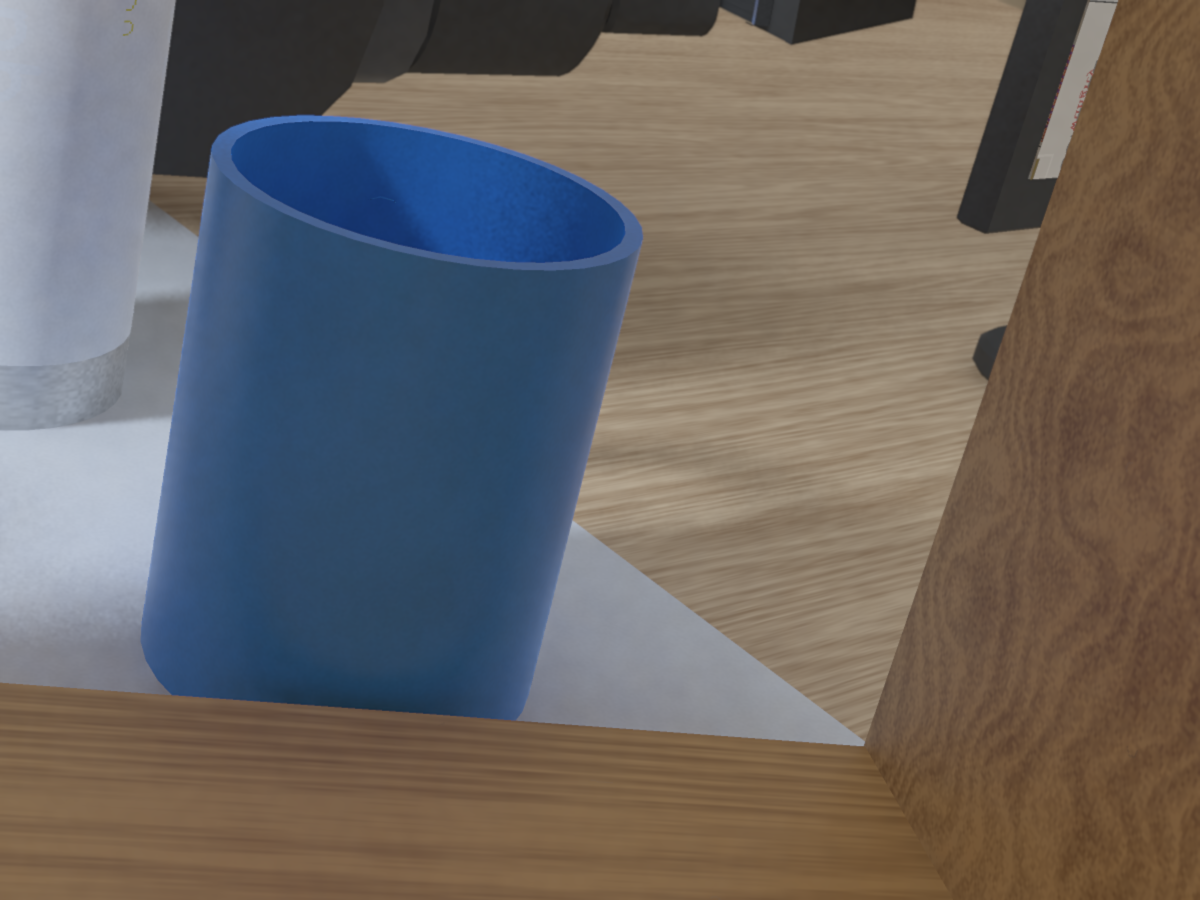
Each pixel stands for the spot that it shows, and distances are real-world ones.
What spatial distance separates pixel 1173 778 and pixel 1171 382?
0.052 m

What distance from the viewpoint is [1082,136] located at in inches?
10.84

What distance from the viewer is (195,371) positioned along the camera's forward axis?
297mm

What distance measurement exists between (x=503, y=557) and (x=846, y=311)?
1.037ft

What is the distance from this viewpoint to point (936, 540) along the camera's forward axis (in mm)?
305

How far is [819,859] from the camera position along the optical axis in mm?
288

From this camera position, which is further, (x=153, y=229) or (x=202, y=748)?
(x=153, y=229)

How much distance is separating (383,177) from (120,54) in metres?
0.069

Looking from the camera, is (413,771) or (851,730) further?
(851,730)

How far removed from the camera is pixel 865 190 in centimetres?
74.7

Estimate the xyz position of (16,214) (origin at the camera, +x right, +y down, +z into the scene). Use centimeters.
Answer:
(-11.6, -4.7, 36.7)

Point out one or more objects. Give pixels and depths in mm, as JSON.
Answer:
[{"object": "mug", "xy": [380, 417], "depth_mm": 281}]

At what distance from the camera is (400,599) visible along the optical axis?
0.969 feet

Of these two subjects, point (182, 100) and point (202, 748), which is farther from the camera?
point (182, 100)

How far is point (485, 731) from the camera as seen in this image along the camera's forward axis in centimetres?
29.9

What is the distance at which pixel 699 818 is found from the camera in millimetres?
291

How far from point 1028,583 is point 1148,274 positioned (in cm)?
5.0

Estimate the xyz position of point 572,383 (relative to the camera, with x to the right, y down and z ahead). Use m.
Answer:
(-0.004, -0.011, 0.294)
